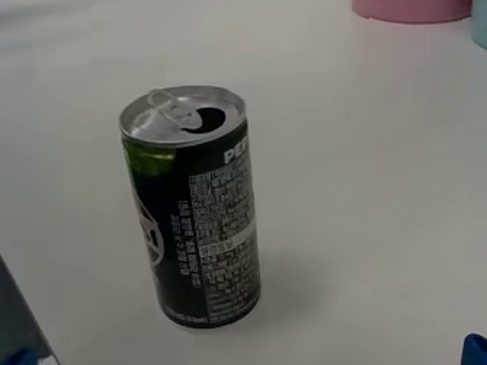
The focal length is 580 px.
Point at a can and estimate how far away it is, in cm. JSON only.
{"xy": [192, 213], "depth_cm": 23.1}
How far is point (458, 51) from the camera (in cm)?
53.3
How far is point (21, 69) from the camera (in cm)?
58.0
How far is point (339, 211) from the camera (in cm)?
34.2
